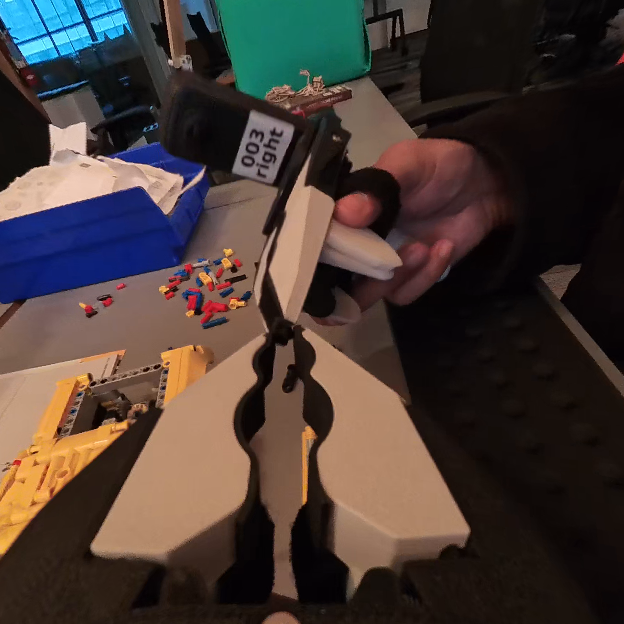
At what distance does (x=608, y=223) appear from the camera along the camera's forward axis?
28.0 centimetres

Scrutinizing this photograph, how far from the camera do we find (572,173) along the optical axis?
26.9 centimetres

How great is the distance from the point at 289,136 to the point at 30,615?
0.863ft

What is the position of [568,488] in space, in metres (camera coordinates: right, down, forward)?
(0.113, 0.080, 0.167)

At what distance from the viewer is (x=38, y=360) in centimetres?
38.0

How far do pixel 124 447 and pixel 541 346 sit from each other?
237 mm

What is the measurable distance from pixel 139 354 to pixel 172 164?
365 mm

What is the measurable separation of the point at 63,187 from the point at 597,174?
0.544 metres

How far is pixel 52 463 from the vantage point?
17.6 centimetres

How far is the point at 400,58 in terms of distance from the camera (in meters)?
5.388

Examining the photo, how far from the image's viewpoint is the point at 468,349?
0.251 m

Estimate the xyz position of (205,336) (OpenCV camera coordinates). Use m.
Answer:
(-0.103, 0.027, 0.358)

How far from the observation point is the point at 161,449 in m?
0.077

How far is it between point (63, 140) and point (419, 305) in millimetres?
585

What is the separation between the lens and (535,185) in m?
0.260

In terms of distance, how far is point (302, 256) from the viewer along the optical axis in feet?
0.532

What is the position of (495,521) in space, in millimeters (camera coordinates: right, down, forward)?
(32, 38, 66)
